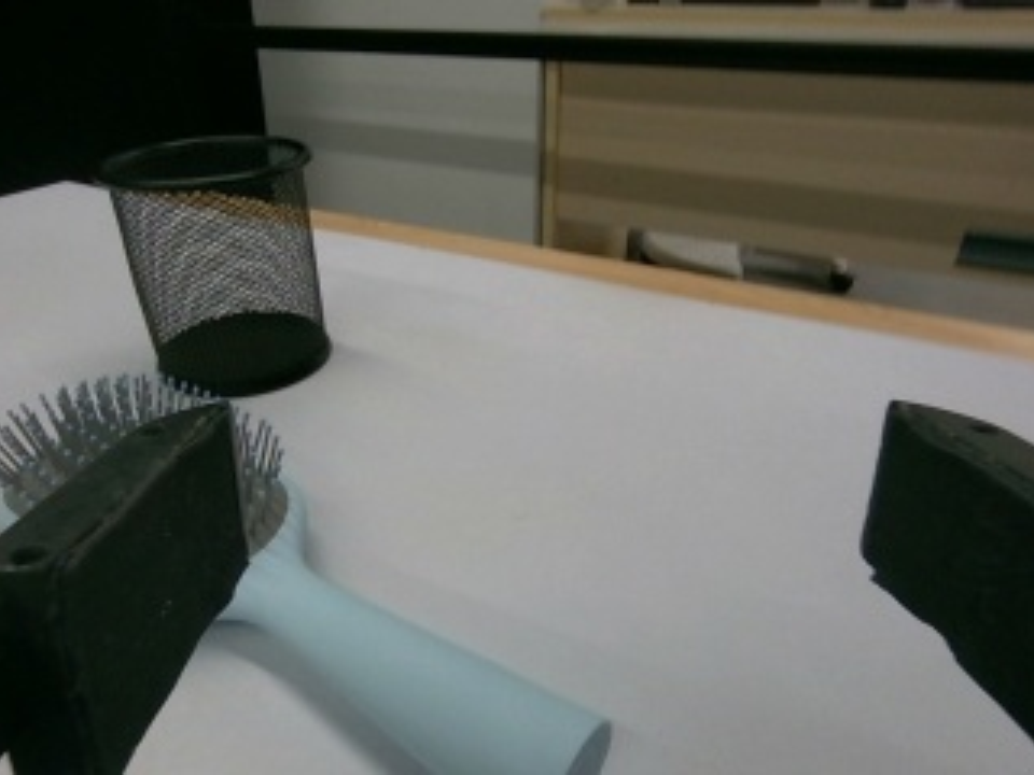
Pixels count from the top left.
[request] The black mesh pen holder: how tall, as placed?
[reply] 9.8 cm
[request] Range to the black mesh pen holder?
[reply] 28.3 cm
